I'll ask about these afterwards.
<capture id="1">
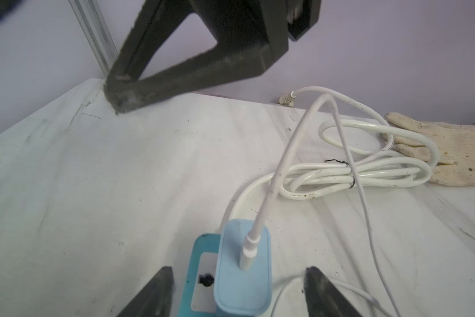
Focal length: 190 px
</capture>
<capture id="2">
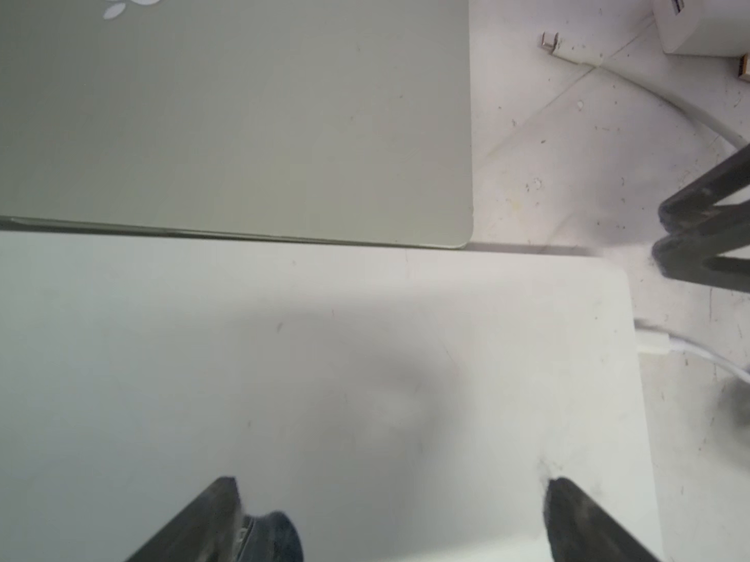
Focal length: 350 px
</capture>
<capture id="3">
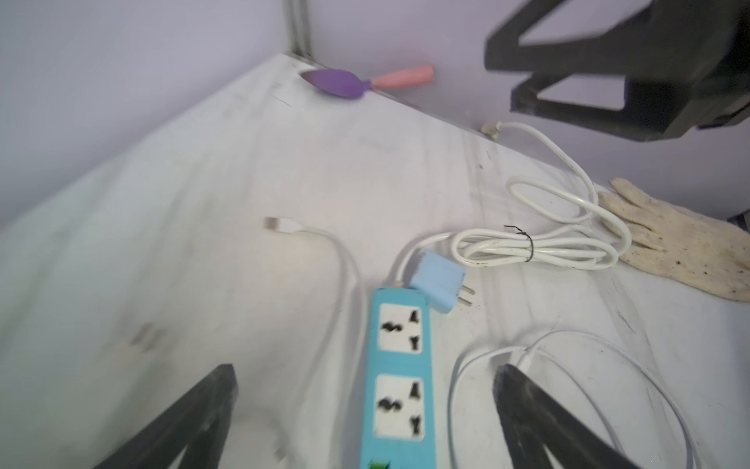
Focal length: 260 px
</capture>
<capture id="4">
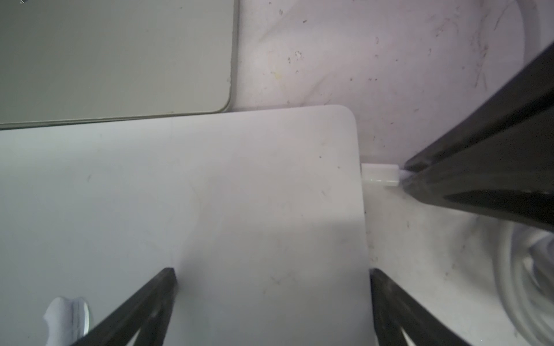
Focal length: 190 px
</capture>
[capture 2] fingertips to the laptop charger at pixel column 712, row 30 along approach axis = 17.9 centimetres
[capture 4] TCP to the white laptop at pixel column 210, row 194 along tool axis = 1.9 centimetres
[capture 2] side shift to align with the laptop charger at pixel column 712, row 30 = Right 18.0 centimetres
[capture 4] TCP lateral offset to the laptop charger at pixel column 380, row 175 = Right 5.2 centimetres
